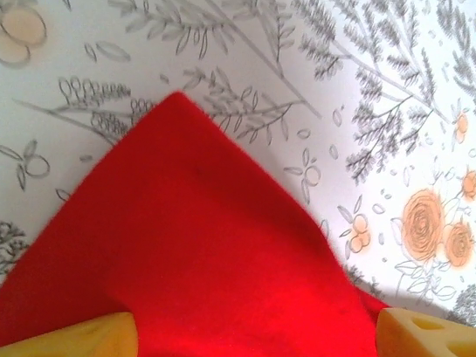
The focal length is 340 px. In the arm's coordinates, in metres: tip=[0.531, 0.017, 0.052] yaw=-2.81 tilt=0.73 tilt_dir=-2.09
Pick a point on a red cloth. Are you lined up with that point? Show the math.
Red cloth: pixel (178, 235)
Spot straight below the gripper: (213, 303)
Offset right in the picture ≈ -0.012 m
Offset up in the picture ≈ 0.024 m
Picture right, in the arm's axes = (cos(yaw), sin(yaw)) = (cos(-2.81), sin(-2.81)) = (-0.946, -0.326)
Picture up, in the arm's axes = (-sin(yaw), cos(yaw)) = (0.326, -0.946)
Move = offset right × picture right + offset up × picture up = -0.012 × (-0.946, -0.326) + 0.024 × (0.326, -0.946) = (0.019, -0.019) m
Target = tip + move = (0.531, 0.017) + (0.019, -0.019) = (0.550, -0.002) m
Distance to move = √(0.019² + (-0.019)²) = 0.027 m
Lined up (within 0.02 m)? 0.027 ≥ 0.02, so no
